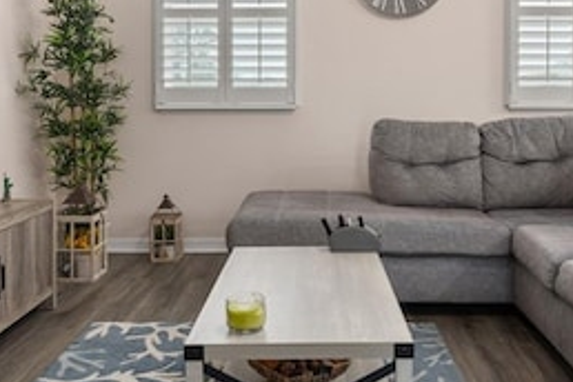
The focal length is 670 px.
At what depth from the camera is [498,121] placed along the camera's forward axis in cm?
418

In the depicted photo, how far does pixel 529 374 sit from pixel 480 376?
0.68 ft

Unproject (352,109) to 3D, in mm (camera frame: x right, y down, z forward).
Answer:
(463, -578, 4593)

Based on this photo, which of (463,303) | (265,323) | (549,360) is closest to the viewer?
(265,323)

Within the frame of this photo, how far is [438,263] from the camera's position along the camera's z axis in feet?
11.4

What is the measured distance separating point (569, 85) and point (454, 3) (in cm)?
98

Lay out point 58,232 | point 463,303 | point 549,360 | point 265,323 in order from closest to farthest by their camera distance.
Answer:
point 265,323 < point 549,360 < point 463,303 < point 58,232

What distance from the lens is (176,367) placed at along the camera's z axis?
288cm

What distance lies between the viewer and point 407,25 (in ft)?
14.7

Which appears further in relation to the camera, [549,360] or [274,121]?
[274,121]

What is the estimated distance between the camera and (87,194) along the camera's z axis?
14.0ft

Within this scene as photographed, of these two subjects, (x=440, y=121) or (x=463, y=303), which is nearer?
(x=463, y=303)

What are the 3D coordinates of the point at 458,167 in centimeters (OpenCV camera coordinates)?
(104, -15, 399)

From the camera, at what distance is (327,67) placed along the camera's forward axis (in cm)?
455

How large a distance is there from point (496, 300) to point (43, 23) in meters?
3.33

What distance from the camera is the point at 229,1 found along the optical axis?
4.48 metres

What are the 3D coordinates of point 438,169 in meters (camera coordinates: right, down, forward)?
(0.93, -0.14, 4.01)

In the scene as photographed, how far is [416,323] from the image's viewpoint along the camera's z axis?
11.1 feet

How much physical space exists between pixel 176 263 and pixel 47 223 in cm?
112

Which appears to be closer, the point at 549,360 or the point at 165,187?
the point at 549,360

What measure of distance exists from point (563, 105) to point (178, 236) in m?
2.77

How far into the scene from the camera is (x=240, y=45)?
4.53 m

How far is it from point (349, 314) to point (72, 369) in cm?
141
